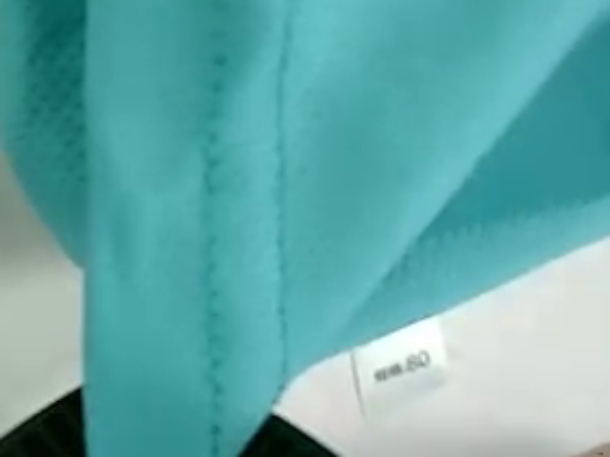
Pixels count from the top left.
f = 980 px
Depth ordering question: the small white tag located at (399,364) in front of the point at (308,25) relative to the camera? Answer yes or no.
no
What's the 3D distance the teal shirt located at (441,1) to the small white tag located at (399,364)? Round it.
9 cm
quick q: the teal shirt located at (441,1) under 5.9 cm from the cam? Answer yes or no.
no
hey which is further back, the point at (234,92) or the point at (508,303)
the point at (508,303)
20 cm: is the point at (312,453) farther than that from the camera? Answer yes or no.
no
Distance of the point at (210,262) from the lens? Round it.
11 cm
Tell me the distance from the camera to the point at (38,447). Round it.
11 cm
